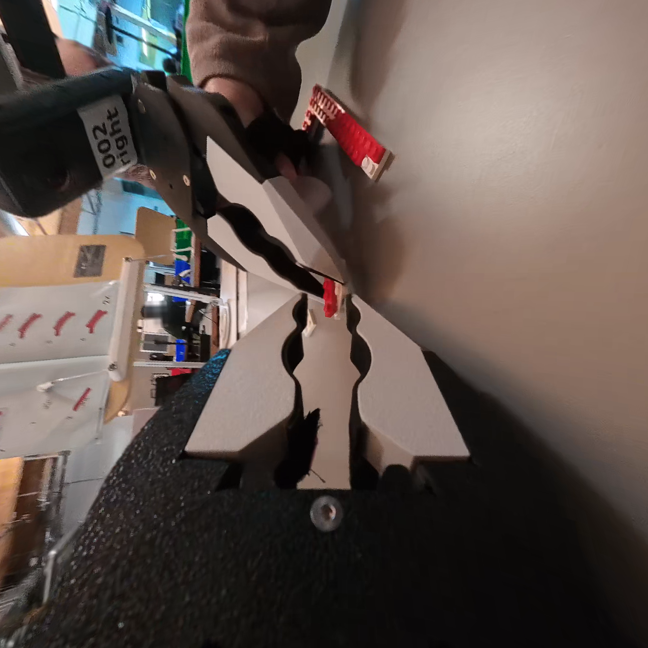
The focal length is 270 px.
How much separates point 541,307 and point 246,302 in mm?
382

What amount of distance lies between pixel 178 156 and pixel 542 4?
0.168 m

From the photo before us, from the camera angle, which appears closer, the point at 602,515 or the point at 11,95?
the point at 602,515

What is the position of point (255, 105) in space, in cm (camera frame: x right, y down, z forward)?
(-4.4, -13.9, 17.3)

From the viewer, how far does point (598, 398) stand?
71 mm

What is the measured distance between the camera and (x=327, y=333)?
0.196 meters

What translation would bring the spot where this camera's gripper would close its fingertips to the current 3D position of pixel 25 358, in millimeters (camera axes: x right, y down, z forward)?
(-415, 64, 226)

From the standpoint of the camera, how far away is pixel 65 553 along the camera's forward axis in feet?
15.598

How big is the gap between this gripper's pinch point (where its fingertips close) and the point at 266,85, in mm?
145

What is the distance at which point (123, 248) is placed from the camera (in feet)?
1.600

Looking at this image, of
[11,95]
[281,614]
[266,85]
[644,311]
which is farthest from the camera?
[266,85]

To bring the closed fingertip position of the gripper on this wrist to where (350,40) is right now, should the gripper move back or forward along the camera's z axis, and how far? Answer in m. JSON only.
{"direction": "forward", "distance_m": 0.034}

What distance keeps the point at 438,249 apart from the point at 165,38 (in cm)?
691.5

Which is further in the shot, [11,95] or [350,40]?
[350,40]

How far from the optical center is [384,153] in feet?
0.460

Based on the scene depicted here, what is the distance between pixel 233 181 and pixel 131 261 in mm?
417

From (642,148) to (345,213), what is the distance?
0.136 metres

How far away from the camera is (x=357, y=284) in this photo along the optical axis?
0.547ft

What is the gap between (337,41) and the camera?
0.204m

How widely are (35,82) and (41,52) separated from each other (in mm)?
59

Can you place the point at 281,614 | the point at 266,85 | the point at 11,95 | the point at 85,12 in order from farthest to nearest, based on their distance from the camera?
the point at 85,12
the point at 266,85
the point at 11,95
the point at 281,614

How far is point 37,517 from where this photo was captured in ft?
15.777

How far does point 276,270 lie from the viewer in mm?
166

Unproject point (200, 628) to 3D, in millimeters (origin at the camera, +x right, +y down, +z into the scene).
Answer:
(-17, 42, 38)

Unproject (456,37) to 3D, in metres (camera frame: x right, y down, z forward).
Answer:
(0.055, -0.120, 0.114)

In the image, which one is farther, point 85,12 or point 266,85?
point 85,12

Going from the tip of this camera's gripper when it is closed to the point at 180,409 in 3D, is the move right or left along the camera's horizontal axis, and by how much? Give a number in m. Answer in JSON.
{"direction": "left", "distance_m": 0.039}
